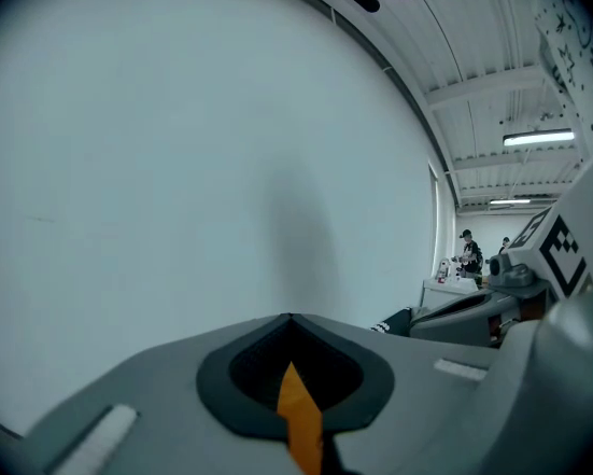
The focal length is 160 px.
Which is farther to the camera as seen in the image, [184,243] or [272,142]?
[272,142]

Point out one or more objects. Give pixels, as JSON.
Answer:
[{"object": "cushion", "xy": [299, 421]}]

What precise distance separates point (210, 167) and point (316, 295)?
473 mm

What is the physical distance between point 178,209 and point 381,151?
96.8cm

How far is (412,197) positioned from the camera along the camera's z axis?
3.477 feet

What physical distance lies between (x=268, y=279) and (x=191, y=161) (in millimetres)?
340

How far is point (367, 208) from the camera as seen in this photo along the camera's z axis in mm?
676

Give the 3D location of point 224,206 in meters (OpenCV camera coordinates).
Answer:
(-0.164, -0.071, 0.347)

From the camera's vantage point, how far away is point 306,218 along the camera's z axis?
1.583 feet

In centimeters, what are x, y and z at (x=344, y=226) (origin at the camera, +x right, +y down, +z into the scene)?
(17.8, -4.0, 58.6)

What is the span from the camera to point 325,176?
530 millimetres

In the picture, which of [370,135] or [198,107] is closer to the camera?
[198,107]

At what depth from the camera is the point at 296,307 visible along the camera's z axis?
46.2 cm

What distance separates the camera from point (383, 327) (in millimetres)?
703

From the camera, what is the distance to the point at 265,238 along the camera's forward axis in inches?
16.02

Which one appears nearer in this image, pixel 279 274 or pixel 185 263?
pixel 185 263

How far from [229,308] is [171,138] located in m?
0.413

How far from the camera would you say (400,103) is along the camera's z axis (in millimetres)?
1148
